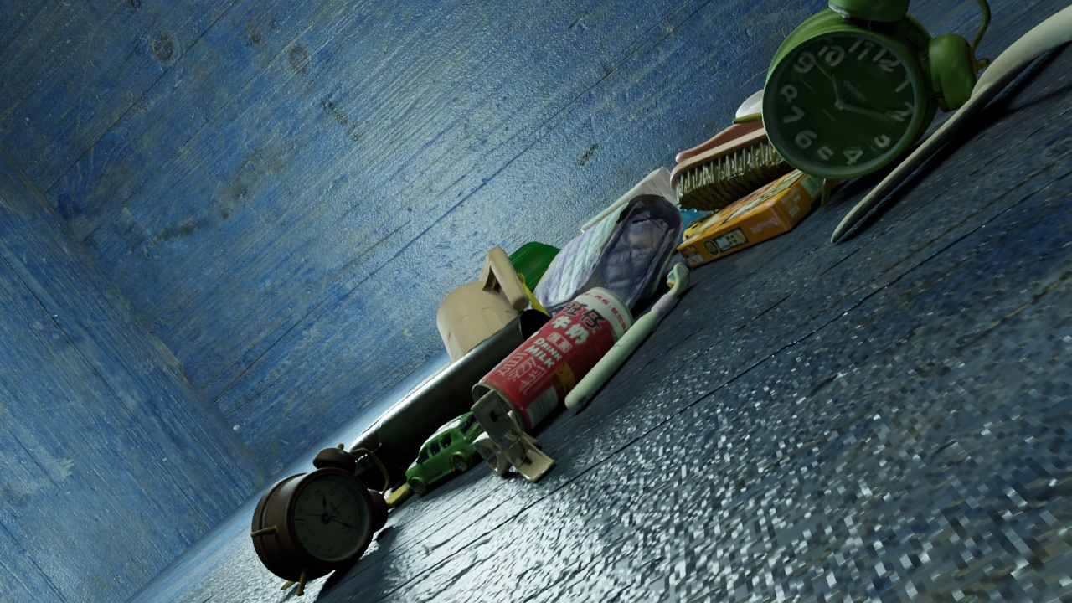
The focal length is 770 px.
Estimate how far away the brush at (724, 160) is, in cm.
72.5
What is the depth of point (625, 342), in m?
0.570
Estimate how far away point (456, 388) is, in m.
0.654
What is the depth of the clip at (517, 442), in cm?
48.5
